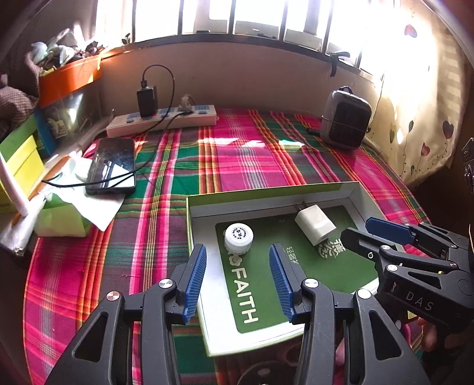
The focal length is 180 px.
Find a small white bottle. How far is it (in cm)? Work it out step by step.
Position in the image: (238, 237)
Edge pixels: (229, 225), (247, 251)
Span in the image = √((247 − 229)² + (251 − 225)²) = 32 px
Actual span ≈ 3.0 cm
Distance = focal length × actual span ÷ span in the image = 180 × 3.0 ÷ 32 = 16.9 cm
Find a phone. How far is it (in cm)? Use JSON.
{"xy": [113, 166], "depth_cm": 22.3}
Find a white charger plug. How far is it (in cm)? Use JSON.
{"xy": [315, 224], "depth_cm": 18.3}
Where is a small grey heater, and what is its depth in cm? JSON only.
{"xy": [346, 121], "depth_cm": 31.6}
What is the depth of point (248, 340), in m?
0.118
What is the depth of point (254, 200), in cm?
20.1
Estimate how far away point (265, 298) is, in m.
0.146
